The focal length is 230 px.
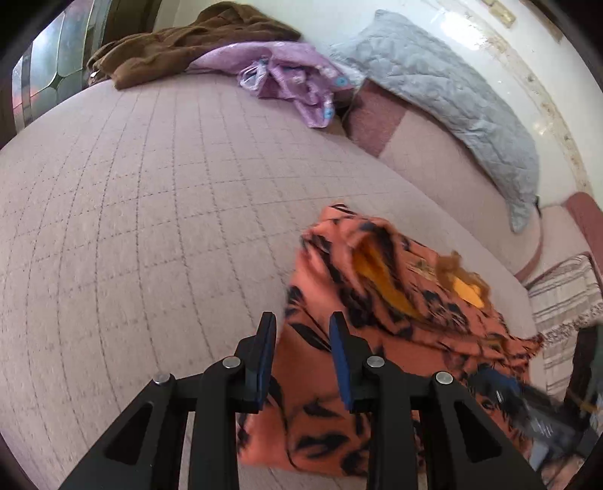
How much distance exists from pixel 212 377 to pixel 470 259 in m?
0.45

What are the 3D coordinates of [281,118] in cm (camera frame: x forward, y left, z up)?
(30.4, 2.9, 20.9)

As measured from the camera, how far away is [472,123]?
0.908 feet

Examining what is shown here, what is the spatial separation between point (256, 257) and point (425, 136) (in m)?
0.41

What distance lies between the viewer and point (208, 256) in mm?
146

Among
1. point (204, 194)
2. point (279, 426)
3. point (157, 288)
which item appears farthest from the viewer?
point (204, 194)

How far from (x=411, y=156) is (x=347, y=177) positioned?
215mm

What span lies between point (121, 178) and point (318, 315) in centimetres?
19.2

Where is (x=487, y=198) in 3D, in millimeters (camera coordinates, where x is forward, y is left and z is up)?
(393, -433, 137)

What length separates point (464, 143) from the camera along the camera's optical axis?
1.109 ft

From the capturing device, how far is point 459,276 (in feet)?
0.85

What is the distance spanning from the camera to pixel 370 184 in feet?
1.00

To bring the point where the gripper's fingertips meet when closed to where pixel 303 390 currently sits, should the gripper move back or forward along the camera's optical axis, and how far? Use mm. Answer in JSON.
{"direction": "back", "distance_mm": 30}

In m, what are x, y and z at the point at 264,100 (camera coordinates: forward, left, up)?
(0.310, 0.058, 0.254)

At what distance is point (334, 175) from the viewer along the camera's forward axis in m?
0.27

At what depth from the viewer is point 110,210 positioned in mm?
126

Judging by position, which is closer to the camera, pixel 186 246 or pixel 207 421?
pixel 207 421

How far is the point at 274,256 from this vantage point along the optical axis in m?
0.17

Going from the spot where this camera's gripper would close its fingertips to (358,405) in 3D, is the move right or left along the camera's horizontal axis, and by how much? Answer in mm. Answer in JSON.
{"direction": "right", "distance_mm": 20}

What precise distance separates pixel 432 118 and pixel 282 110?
0.933 feet

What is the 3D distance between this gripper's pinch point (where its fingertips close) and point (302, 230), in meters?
0.09

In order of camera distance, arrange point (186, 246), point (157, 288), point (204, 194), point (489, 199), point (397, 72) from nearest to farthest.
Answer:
point (157, 288)
point (186, 246)
point (204, 194)
point (397, 72)
point (489, 199)

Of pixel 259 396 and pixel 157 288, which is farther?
pixel 157 288

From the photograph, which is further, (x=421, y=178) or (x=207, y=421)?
(x=421, y=178)

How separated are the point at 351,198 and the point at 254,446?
0.25 meters

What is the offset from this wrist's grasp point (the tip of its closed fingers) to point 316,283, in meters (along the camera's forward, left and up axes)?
(0.014, -0.010, 0.019)

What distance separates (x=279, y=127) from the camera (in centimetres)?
28.4
